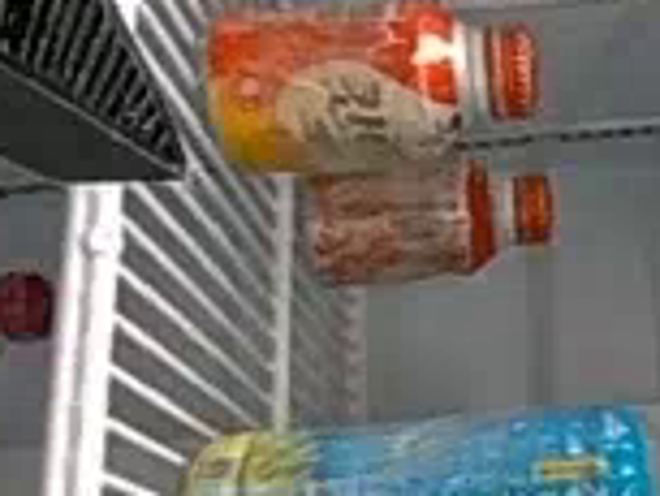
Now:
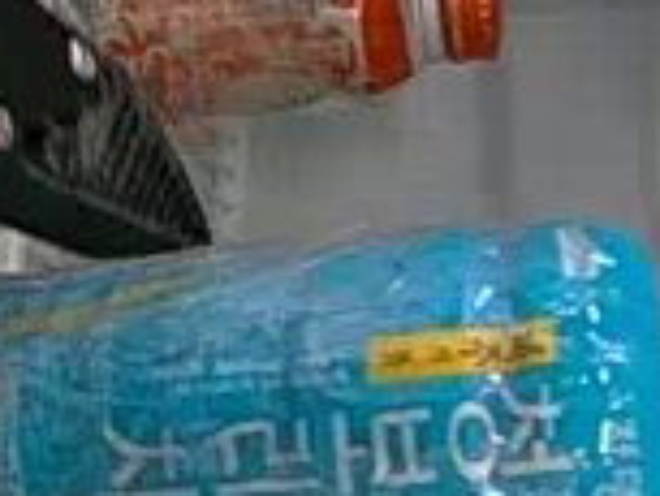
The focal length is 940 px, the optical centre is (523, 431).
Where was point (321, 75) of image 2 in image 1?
[443, 261]
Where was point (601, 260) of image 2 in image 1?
[622, 430]
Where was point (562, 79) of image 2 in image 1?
[588, 218]
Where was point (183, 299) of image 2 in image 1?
[453, 445]
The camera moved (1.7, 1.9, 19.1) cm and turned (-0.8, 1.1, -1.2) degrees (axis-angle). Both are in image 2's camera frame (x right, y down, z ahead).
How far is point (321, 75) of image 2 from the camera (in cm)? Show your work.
Same point in image 1: (443, 261)
Lens distortion: small
Without the rotation = (443, 261) rotated by (0.8, -1.1, 1.2) degrees = (428, 245)
Parallax in y = 245 - 75 = 170 px
Pixels from centre = 245 - 431 = -186 px
Depth = (focal length * move down - pixels from centre * move ahead) / parallax = (940 * 1.9 - (-186) * 19.1) / 170 = (1786 - (-3552.6)) / 170 = 5338.6 / 170 = 31.4 cm
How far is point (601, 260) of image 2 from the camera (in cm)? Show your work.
Same point in image 1: (622, 430)
Lens distortion: small
Without the rotation = (622, 430) rotated by (0.8, -1.1, 1.2) degrees = (604, 419)
Parallax in y = 419 - 260 = 159 px
Pixels from centre = 419 - 431 = -12 px
Depth = (focal length * move down - pixels from centre * move ahead) / parallax = (940 * 1.9 - (-12) * 19.1) / 159 = (1786 - (-229.2)) / 159 = 2015.2 / 159 = 12.7 cm
